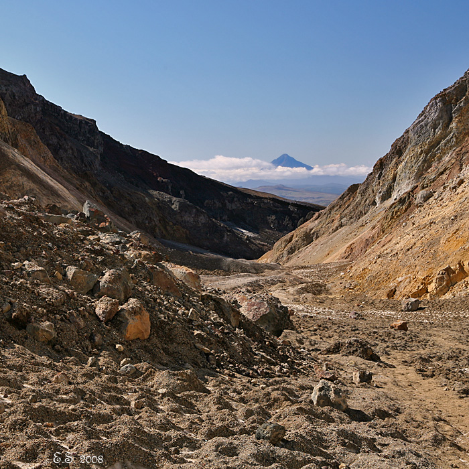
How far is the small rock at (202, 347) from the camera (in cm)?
692.6
